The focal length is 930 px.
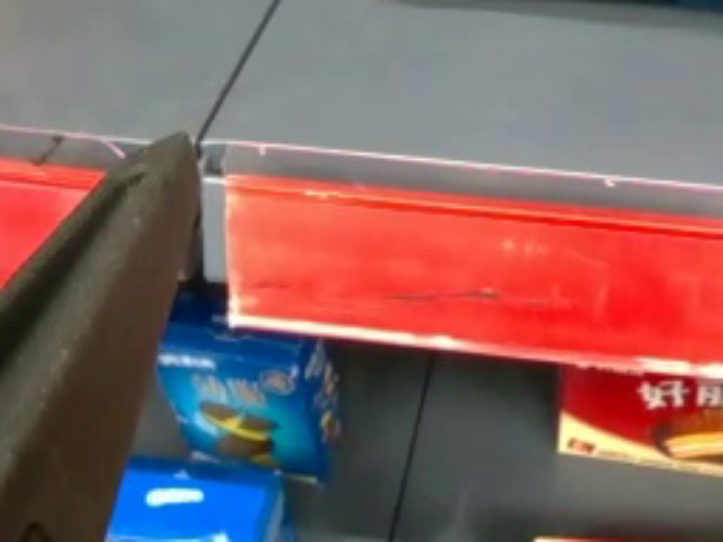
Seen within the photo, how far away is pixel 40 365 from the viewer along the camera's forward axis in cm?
8.8

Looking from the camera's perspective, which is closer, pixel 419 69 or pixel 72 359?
pixel 72 359

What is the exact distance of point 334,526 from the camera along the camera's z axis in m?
0.648

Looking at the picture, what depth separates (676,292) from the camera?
223 millimetres

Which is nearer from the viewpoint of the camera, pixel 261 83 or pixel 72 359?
pixel 72 359

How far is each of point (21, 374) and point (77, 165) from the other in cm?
18.3

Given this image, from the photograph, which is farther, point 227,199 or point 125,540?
point 125,540

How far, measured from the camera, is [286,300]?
0.817ft

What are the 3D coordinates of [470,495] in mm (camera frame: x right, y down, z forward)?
(77, 155, 652)

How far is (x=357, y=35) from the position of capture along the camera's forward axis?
28.4 cm

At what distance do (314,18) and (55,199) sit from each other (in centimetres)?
9.6

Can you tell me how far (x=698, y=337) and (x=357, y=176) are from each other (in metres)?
0.097

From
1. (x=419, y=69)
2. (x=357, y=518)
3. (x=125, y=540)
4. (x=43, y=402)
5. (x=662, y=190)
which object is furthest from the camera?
(x=357, y=518)

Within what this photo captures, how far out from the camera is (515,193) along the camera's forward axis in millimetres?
235

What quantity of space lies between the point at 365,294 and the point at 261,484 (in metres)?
0.328

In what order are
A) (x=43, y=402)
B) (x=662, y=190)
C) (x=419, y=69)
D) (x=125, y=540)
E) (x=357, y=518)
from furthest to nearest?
(x=357, y=518)
(x=125, y=540)
(x=419, y=69)
(x=662, y=190)
(x=43, y=402)

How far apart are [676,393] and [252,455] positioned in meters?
0.288

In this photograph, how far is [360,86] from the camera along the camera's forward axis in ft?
0.868

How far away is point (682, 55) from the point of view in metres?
0.264

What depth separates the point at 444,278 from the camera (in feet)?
0.773

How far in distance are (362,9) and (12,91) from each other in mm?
106

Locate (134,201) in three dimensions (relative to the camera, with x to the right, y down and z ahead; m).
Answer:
(-0.026, -0.008, 0.110)

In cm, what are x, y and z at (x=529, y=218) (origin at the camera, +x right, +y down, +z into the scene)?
(4.1, -1.3, 22.4)
